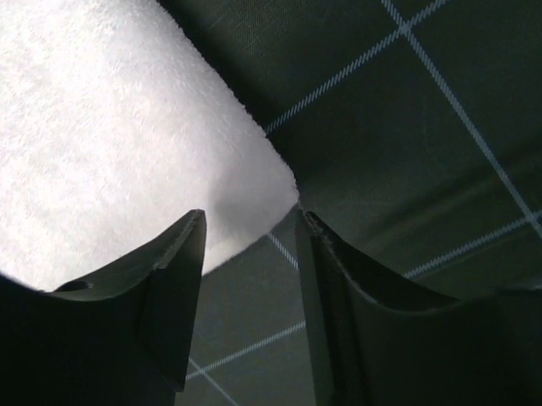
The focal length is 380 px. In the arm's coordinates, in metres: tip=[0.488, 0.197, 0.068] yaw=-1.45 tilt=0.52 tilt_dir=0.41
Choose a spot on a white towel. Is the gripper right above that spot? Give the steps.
White towel: at (91, 128)
Where the gripper would land: (259, 191)
Offset right in the picture: about -0.083 m
Offset up in the picture: about 0.023 m
Picture right, in the arm's axes = (cos(yaw), sin(yaw)) = (cos(-1.45), sin(-1.45)) = (0.121, -0.993)
Picture up, in the arm's axes = (-sin(yaw), cos(yaw)) = (0.993, 0.121)
Move = offset right * picture right + offset up * picture up = -0.083 * (0.121, -0.993) + 0.023 * (0.993, 0.121) = (0.013, 0.085) m
Goal = tip + move = (0.488, 0.197) + (0.013, 0.085) = (0.501, 0.282) m
Length of the move = sqrt(0.013^2 + 0.085^2) = 0.086 m
Lined up (within 0.02 m)? 0.086 >= 0.02, so no
